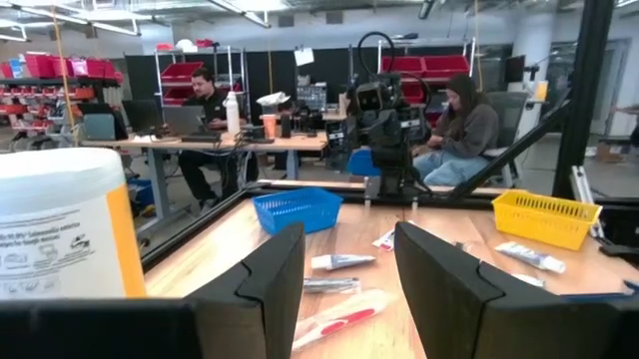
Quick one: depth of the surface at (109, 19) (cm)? 458.2 centimetres
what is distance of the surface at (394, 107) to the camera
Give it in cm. 61.6 centimetres
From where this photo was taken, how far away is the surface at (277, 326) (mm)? 70 millimetres
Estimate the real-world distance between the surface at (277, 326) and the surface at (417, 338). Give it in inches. 13.0 inches
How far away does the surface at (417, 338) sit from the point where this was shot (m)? 0.348 metres
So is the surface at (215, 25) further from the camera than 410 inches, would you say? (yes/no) no
